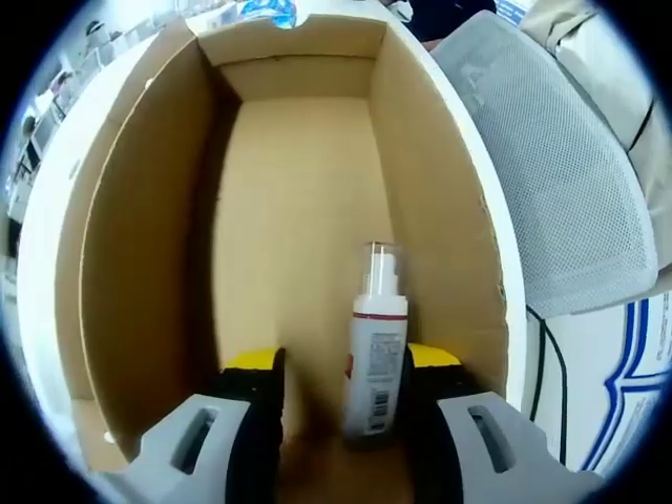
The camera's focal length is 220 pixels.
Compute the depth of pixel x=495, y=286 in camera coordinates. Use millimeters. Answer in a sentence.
From the lens, pixel x=495, y=286 is about 61 millimeters away.
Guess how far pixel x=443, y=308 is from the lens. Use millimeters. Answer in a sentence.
Pixel x=443, y=308 is at a depth of 94 millimeters.
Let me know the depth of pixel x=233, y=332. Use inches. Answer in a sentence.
From where the picture was taken, pixel x=233, y=332 is about 4.8 inches away.
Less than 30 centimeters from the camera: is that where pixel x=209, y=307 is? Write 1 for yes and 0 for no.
1
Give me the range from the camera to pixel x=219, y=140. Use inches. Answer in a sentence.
The distance from the camera to pixel x=219, y=140 is 6.0 inches.
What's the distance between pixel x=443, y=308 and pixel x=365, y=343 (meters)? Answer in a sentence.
The estimated distance from pixel x=365, y=343 to pixel x=443, y=308 is 0.040 meters.
